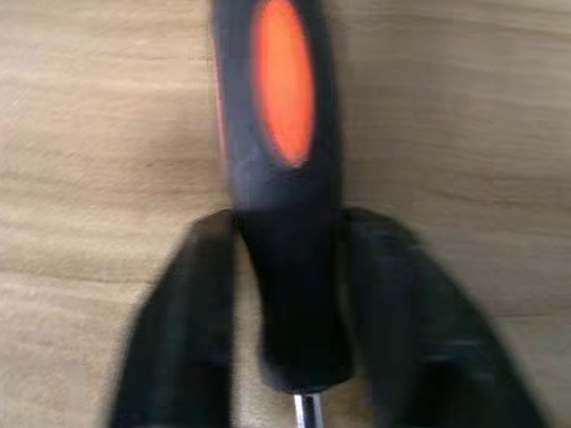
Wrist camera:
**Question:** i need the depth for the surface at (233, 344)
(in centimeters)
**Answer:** 7.6 cm

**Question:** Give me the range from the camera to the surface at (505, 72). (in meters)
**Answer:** 0.118 m

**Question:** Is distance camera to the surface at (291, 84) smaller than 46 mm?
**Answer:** no

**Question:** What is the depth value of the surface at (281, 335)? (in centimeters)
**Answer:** 9.8 cm

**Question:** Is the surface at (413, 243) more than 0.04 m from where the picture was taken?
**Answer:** yes

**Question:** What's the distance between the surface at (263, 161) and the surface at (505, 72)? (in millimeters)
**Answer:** 65 mm

